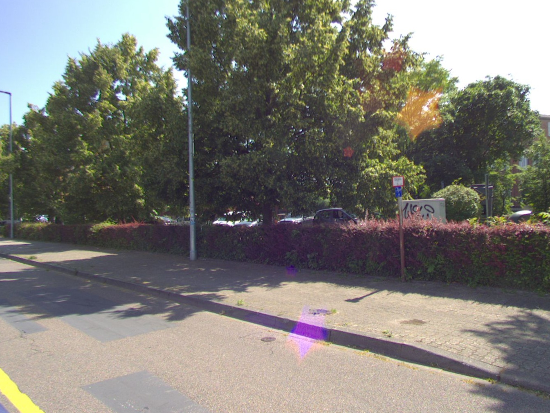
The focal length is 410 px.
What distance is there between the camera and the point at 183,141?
515 inches

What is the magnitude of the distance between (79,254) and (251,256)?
9.49 metres

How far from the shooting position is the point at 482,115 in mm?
20284

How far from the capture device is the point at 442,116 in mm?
20417

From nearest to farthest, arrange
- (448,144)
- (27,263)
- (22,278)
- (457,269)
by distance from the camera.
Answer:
(457,269) < (22,278) < (27,263) < (448,144)

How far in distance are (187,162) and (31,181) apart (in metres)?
22.4

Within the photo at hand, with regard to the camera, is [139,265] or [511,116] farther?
[511,116]

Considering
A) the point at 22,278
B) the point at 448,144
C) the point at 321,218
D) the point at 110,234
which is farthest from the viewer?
the point at 448,144

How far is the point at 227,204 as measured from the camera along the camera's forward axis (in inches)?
535

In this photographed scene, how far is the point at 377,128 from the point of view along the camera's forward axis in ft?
34.9

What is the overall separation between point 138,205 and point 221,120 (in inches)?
380

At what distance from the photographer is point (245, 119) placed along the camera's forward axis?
1110 centimetres

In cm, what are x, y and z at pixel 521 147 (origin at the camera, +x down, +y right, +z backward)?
(-280, 1198, -1872)

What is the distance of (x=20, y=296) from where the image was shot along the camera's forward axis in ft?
28.9

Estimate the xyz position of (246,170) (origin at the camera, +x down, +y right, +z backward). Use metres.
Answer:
(-0.88, -0.70, -10.54)

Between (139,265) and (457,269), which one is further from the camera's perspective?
(139,265)

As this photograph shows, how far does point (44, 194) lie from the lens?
3149 cm

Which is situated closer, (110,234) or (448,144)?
(110,234)

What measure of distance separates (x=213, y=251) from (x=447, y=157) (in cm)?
1204

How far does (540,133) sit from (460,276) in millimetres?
18409

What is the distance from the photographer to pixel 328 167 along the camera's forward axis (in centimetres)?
1098

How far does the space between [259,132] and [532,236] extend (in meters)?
6.96

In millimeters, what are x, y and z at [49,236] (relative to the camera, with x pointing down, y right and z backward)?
(1639, -12589, -24370)
